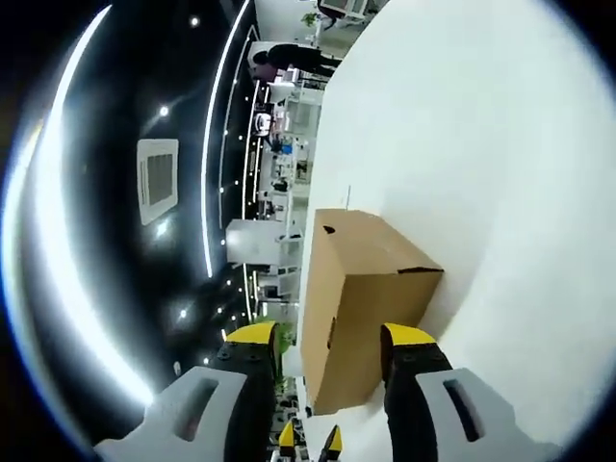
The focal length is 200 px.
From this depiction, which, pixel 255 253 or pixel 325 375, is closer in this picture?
pixel 325 375

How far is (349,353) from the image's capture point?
0.557ft

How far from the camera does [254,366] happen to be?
6.6 cm

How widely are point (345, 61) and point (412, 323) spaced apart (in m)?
0.728

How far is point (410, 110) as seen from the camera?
20.1 centimetres

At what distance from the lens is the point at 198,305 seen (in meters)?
3.392

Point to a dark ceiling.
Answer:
[96, 144]

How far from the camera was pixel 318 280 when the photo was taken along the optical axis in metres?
0.224

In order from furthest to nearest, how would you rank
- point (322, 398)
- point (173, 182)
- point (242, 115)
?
1. point (242, 115)
2. point (173, 182)
3. point (322, 398)

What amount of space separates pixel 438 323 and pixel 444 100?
21.5 cm

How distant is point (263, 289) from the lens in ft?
19.253

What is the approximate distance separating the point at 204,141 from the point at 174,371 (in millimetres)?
4229

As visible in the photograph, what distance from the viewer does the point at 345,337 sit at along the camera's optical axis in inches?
6.17

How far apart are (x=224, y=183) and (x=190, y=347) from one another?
407.6 cm

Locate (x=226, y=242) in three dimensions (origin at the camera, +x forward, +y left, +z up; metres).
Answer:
(5.206, 2.676, -0.213)

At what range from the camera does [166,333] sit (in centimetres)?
220.9

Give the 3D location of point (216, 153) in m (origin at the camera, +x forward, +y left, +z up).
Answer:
(3.991, 2.488, 1.885)

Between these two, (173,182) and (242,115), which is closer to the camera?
(173,182)
